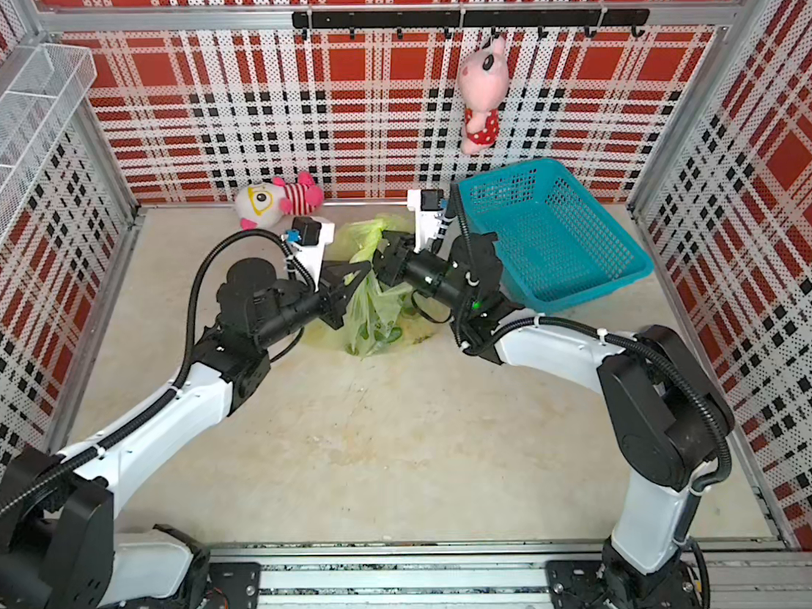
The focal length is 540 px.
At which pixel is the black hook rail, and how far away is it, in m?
(587, 20), 0.894 m
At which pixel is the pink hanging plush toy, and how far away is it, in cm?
(481, 76), 92.1 cm
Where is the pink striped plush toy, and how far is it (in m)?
(300, 199), 1.166 m
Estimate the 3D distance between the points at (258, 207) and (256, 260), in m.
0.522
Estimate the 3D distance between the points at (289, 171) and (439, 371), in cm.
57.0
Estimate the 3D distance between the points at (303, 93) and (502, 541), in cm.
86.0
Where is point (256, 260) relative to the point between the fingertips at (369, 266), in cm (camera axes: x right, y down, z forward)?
-13.5, -0.9, -13.3
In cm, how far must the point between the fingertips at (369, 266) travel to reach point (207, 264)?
22.3
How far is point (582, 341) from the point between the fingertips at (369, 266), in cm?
30.5
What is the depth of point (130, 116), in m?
1.090
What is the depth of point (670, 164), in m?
1.133
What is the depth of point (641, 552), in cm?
62.0
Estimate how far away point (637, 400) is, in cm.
49.3
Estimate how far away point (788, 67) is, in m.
0.839
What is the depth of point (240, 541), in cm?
81.0
